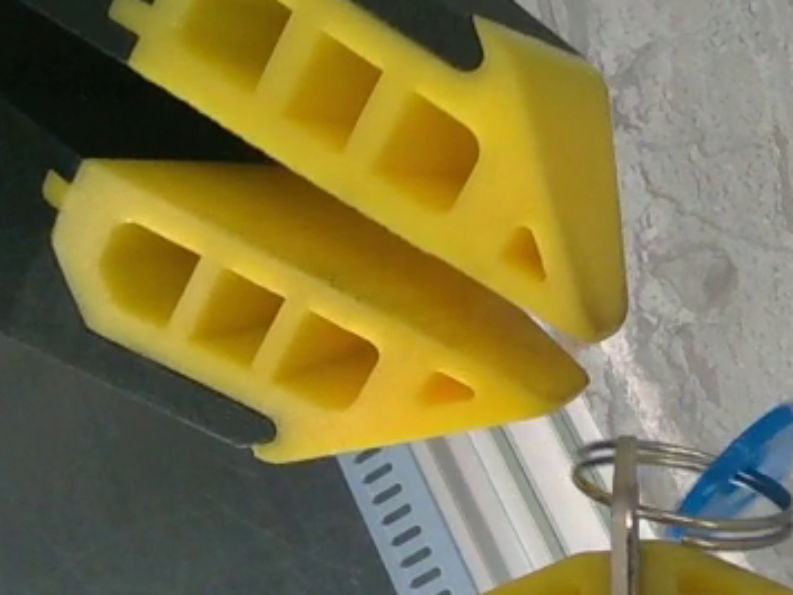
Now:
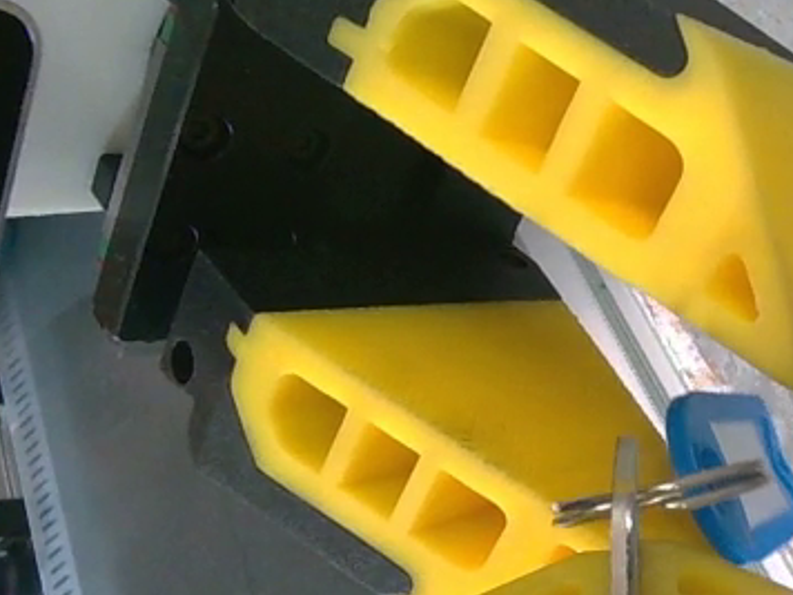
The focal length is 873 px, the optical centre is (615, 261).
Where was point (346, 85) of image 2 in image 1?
moved
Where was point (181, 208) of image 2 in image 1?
moved
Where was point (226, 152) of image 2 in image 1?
moved
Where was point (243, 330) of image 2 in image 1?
moved
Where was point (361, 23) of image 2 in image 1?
moved
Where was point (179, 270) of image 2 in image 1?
moved
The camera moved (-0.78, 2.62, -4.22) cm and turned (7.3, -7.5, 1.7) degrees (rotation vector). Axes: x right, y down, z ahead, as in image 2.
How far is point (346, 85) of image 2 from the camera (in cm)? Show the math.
In image 1: it moved, so can't triangulate
Depth by eye ≈ 9.6 cm
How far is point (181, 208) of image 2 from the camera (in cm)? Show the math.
In image 1: it moved, so can't triangulate
Depth by eye ≈ 11.5 cm
